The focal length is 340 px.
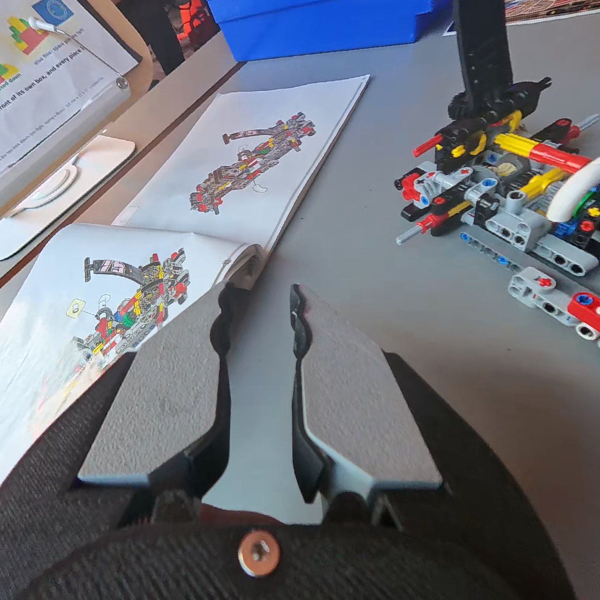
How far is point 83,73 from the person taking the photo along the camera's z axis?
1.129ft

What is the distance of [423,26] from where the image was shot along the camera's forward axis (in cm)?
37.8

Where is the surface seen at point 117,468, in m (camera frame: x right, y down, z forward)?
(-0.035, 0.033, 0.060)

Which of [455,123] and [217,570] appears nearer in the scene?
[217,570]

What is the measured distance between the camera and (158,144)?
42.8cm

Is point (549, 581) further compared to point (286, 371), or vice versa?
point (286, 371)

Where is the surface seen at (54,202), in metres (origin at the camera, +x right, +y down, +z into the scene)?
(-0.314, -0.123, 0.404)

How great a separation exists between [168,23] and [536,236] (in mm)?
2316

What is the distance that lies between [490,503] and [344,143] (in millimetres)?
299

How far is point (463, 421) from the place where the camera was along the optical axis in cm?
7.8

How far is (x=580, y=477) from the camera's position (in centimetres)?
13.4

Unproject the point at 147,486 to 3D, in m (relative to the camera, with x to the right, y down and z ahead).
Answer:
(-0.029, 0.035, 0.058)

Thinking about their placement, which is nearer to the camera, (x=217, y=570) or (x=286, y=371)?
(x=217, y=570)

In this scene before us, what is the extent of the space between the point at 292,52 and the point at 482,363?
1.502 feet

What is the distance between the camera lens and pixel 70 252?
263 mm

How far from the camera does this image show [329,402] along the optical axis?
0.079 meters

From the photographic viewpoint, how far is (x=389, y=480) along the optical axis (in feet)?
0.209

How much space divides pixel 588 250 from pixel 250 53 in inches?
19.14

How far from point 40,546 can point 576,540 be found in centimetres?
16.2

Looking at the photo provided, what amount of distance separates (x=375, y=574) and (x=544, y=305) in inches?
6.45

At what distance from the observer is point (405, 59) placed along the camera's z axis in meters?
0.366
